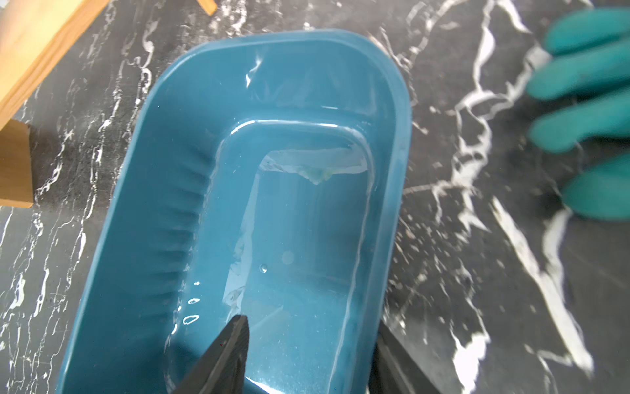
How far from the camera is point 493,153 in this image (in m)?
0.132

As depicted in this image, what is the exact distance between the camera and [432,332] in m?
0.127

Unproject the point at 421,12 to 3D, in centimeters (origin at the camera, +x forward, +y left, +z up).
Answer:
(16.3, -8.6, 12.9)

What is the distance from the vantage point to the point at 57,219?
0.285 metres

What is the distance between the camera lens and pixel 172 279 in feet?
0.602

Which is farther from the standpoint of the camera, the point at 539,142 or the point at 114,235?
the point at 114,235

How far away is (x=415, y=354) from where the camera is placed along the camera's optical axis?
12.7 centimetres

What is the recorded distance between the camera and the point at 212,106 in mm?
188

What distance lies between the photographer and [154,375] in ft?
0.554

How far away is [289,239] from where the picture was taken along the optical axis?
162mm

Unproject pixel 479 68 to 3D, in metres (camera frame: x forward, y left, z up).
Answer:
(0.142, -0.113, 0.079)

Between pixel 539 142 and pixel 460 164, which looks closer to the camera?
pixel 539 142

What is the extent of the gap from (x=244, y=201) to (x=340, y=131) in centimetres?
9.2

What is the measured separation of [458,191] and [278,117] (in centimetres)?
13.8

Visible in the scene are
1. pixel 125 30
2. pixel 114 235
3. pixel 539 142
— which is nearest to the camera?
pixel 539 142

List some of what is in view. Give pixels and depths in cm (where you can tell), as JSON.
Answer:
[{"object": "teal glove", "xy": [587, 85]}, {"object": "storage box", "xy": [163, 204], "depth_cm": 17.5}]

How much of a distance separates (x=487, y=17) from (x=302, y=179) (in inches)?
6.26

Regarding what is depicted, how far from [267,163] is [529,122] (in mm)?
170
